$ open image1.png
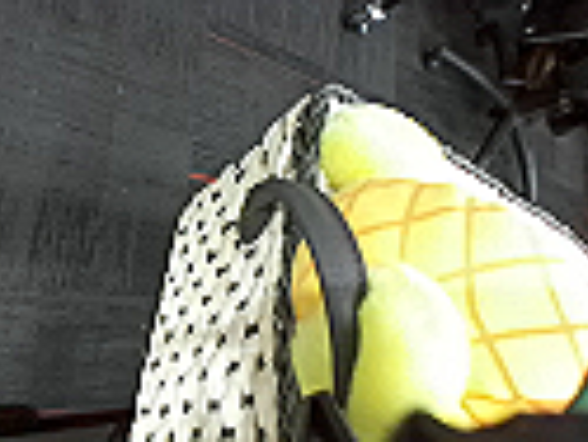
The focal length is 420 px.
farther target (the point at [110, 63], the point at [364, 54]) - The point at [364, 54]
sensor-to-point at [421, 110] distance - 1388 millimeters
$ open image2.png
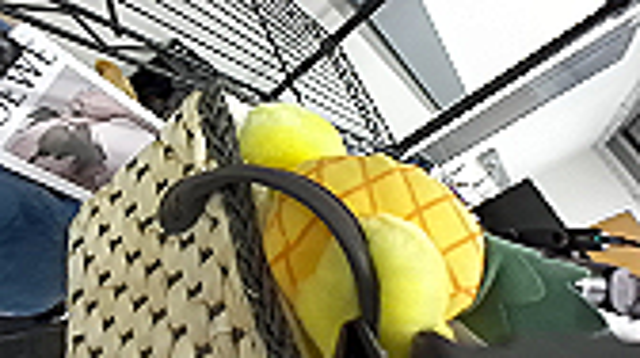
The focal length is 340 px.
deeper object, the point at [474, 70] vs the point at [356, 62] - The point at [474, 70]
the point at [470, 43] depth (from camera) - 738 millimeters
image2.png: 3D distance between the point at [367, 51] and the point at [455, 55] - 231 millimeters
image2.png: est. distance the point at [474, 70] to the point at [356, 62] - 360 millimeters
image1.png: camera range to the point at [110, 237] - 739 millimeters
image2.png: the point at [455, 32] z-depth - 672 millimeters
